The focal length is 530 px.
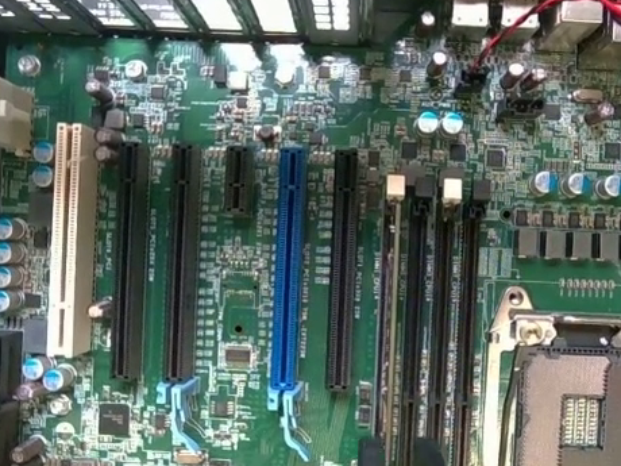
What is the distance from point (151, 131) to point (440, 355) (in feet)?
0.469

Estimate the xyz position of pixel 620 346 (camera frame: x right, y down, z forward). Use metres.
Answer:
(0.121, 0.044, 0.196)

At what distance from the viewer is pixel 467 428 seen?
199 millimetres

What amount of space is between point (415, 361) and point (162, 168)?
124 millimetres

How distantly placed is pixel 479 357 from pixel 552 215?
62 millimetres

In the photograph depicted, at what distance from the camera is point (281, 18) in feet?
0.639

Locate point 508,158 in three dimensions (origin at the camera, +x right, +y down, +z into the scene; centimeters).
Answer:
(7.8, -2.9, 20.3)

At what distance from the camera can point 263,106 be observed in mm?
213

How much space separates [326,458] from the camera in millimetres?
206

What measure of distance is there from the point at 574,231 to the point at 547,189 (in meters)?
0.020

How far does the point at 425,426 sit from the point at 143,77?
0.576ft

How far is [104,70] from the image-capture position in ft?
0.714

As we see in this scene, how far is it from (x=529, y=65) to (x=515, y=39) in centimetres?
1.2

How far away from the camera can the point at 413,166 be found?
20.4cm

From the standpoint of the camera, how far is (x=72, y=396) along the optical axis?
215mm

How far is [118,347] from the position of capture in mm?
205

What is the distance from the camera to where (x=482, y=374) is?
0.201 m

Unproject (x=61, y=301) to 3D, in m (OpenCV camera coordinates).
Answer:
(-0.091, 0.025, 0.201)
